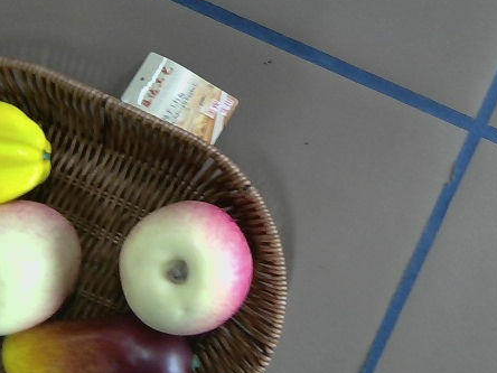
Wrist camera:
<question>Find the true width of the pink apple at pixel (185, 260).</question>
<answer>3.0in</answer>
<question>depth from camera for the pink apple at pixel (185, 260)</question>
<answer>11.7in</answer>
